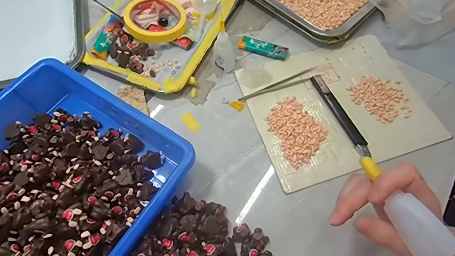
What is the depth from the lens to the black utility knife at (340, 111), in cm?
38.3
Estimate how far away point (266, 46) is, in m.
0.43
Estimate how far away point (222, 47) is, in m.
0.38
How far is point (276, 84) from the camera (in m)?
0.41
